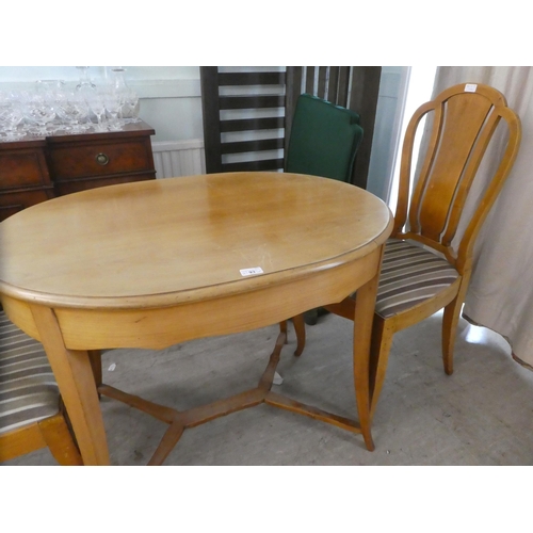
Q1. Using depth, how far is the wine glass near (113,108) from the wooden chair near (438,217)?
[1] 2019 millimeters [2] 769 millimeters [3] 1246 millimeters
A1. [3] 1246 millimeters

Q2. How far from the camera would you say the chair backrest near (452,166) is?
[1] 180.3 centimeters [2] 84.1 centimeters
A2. [1] 180.3 centimeters

